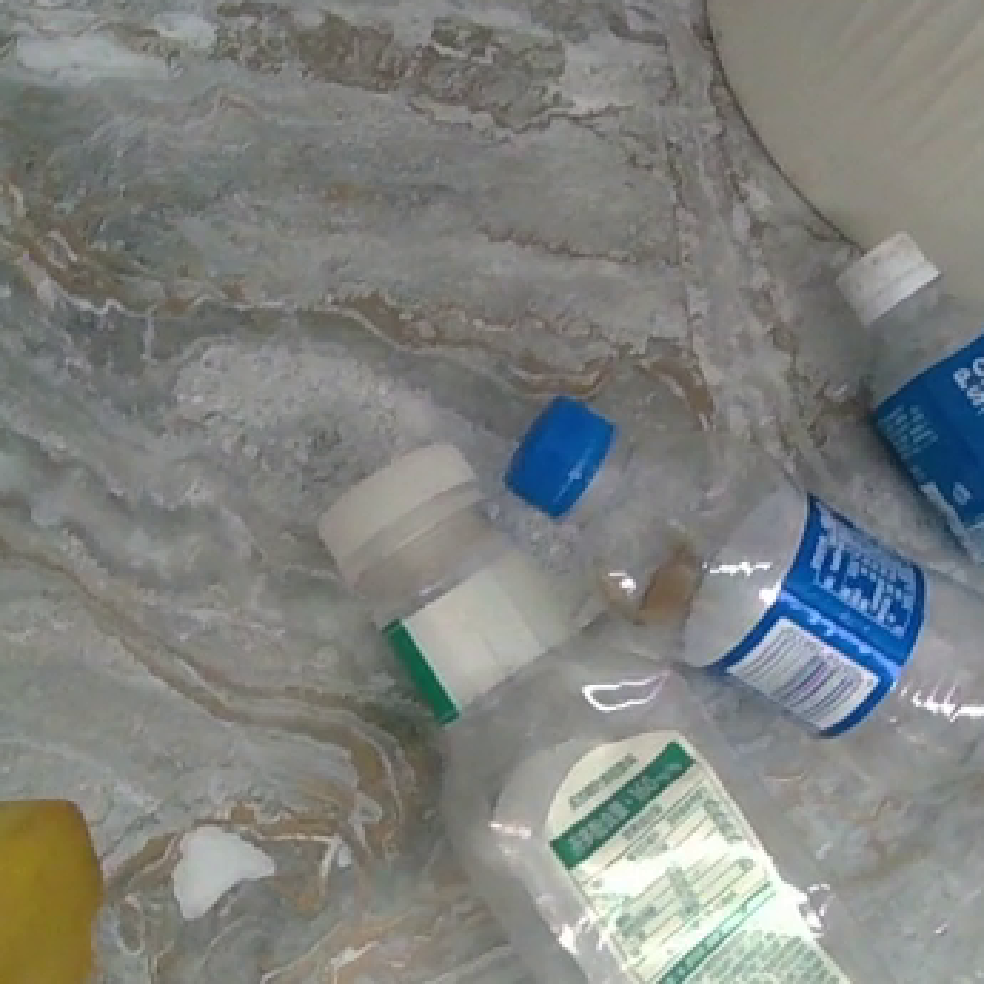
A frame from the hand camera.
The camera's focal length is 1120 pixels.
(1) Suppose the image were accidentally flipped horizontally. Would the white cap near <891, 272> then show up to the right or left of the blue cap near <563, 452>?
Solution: left
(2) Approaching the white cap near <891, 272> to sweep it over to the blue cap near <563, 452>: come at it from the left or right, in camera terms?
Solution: right
